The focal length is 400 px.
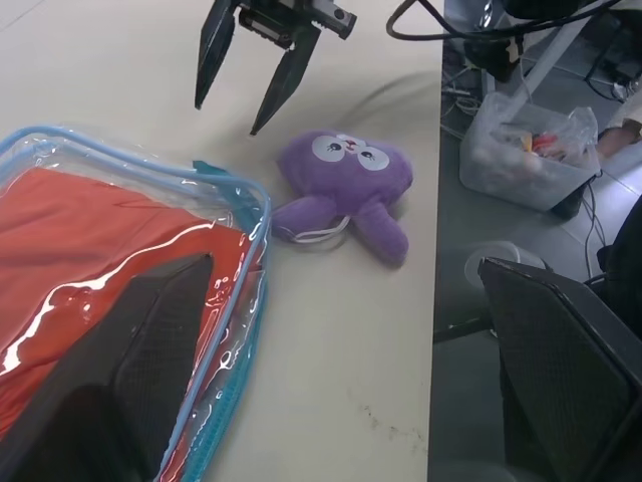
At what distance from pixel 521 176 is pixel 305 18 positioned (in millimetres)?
1048

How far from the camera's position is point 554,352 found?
0.072 meters

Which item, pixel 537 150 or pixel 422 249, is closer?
pixel 422 249

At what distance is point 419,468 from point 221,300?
5.61 inches

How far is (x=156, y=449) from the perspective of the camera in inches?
2.73

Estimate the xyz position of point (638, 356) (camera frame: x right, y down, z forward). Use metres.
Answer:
(0.049, 0.018, 0.060)

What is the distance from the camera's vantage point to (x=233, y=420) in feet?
0.681

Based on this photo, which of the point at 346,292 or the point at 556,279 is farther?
the point at 346,292

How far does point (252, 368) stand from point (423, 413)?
104 mm

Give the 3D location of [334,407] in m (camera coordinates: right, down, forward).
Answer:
(0.008, 0.093, 0.224)

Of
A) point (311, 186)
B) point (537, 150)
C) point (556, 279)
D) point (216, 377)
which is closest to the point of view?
point (556, 279)

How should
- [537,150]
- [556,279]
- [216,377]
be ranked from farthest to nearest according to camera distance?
1. [537,150]
2. [216,377]
3. [556,279]

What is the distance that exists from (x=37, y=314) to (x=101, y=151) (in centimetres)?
13.8

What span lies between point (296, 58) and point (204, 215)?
12.4 cm

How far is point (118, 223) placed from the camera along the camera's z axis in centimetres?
24.8

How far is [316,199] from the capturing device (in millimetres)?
285

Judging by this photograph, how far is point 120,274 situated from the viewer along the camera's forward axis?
8.83 inches

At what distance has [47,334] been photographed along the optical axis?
198mm

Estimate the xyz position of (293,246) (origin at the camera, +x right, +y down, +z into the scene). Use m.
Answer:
(-0.018, 0.002, 0.275)

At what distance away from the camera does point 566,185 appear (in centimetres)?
110.9

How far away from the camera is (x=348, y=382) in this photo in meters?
0.233

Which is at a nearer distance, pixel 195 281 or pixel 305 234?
pixel 195 281

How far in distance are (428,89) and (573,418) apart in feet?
1.318
